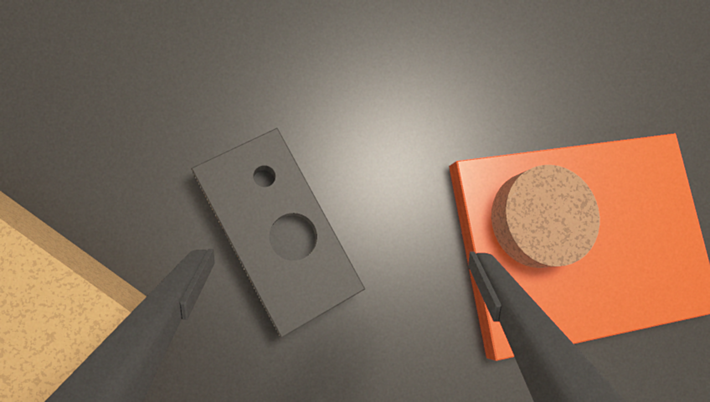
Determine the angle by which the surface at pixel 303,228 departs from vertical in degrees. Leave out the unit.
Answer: 90
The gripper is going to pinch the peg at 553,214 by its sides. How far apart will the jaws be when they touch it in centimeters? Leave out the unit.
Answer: 4.0
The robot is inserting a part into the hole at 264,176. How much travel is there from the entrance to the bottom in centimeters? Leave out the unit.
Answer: 0.9
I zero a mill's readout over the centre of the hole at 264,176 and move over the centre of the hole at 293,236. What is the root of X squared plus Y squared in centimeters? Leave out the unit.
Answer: 2.5
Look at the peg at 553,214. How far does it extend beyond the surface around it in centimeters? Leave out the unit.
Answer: 1.3
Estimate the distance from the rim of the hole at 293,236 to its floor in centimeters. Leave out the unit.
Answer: 0.7
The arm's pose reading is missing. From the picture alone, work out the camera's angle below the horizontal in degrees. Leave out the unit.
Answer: 75
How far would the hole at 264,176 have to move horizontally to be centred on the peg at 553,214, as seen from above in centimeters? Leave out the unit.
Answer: 11.2
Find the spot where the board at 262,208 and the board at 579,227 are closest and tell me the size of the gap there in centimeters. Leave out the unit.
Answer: 4.7
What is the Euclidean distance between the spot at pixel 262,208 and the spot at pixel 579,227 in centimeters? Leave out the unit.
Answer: 12.3
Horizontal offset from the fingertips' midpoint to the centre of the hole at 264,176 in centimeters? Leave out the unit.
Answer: 3.9
